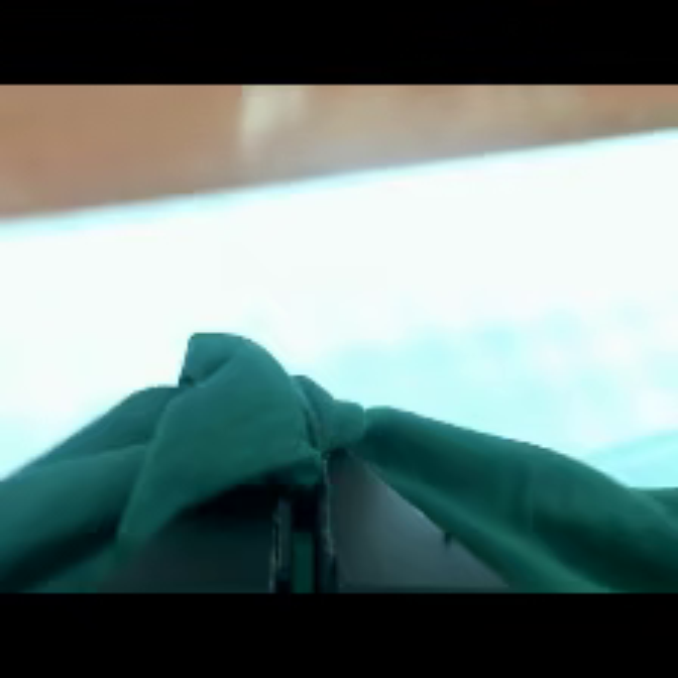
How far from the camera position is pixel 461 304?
736 mm

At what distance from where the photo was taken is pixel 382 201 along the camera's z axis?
0.80 meters

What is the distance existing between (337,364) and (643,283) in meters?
0.36

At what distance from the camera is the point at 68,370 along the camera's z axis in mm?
637

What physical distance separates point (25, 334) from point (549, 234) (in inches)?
21.69

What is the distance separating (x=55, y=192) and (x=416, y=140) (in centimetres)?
40.5

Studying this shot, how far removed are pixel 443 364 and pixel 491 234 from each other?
185 millimetres

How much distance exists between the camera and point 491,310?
73.7 centimetres

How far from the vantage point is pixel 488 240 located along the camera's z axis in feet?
2.58

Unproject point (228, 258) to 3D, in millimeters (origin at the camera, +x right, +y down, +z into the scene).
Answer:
(-87, -92, 727)

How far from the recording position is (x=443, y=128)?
86.4 cm

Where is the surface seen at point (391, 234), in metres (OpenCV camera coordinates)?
(0.081, -0.124, 0.773)

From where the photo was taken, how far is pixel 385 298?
727mm

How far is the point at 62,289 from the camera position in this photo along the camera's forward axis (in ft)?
2.23

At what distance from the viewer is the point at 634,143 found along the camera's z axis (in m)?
0.90

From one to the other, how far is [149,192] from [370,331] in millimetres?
274

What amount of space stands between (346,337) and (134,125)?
0.34 meters

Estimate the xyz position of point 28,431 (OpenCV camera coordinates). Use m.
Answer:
(-0.238, 0.067, 0.601)
